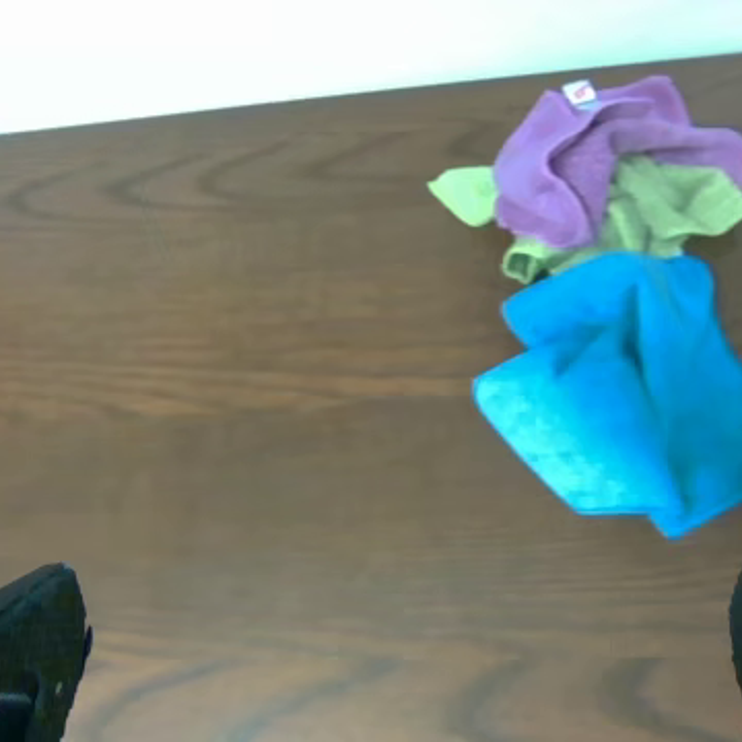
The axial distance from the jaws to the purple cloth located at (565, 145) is 42.6 cm.
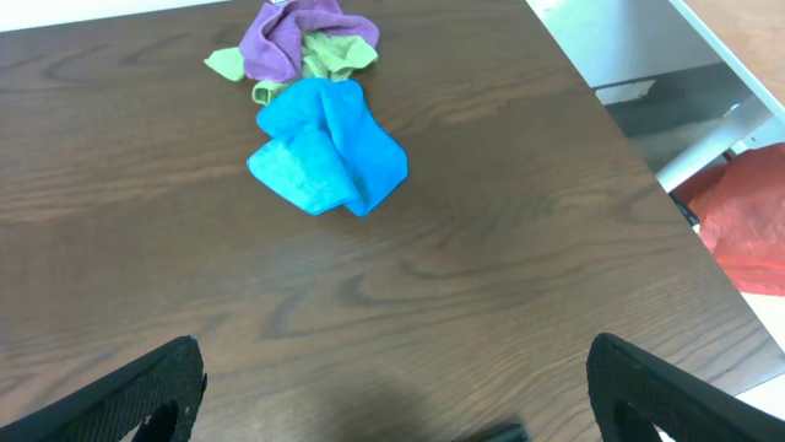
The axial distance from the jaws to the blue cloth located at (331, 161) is 39.0 cm.
